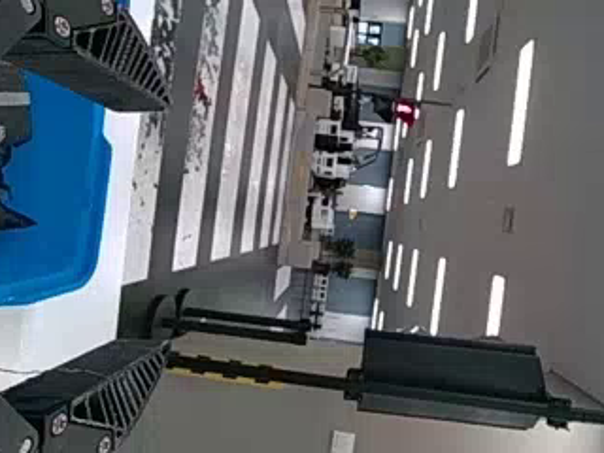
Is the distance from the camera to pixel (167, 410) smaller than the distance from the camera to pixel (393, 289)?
yes
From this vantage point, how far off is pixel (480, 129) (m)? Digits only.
5.34
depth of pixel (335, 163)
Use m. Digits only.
9.93
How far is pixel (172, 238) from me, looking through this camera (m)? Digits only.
2.51
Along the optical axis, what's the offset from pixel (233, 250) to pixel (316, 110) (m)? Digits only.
2.94
